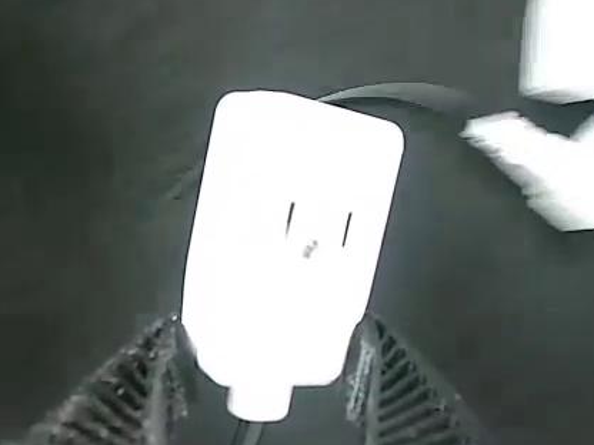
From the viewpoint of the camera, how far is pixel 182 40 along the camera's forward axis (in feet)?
0.746

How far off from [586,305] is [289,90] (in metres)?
0.140

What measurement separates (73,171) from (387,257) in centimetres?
11.6

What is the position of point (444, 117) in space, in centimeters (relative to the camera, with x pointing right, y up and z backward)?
(5.4, 3.9, -24.1)

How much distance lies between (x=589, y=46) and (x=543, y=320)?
102 mm

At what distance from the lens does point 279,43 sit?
0.231 metres

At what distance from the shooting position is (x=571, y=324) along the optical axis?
25.1cm

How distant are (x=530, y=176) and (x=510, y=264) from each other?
0.034 m

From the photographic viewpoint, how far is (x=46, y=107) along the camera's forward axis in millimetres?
223

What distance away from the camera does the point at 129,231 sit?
0.228 metres

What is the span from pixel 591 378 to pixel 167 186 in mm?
177

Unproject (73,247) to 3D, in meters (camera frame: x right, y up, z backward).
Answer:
(-0.078, -0.009, -0.226)

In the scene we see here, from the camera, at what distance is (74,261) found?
226 millimetres

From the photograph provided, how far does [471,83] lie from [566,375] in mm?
117

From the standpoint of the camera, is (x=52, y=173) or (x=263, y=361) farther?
(x=52, y=173)

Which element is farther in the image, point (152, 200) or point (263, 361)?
point (152, 200)

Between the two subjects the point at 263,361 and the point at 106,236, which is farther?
the point at 106,236

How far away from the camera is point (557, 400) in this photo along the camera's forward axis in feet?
0.824

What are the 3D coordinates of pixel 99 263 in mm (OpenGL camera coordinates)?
(-70, -14, -227)

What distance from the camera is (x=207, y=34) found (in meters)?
0.228

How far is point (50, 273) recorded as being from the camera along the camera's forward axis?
0.225 metres
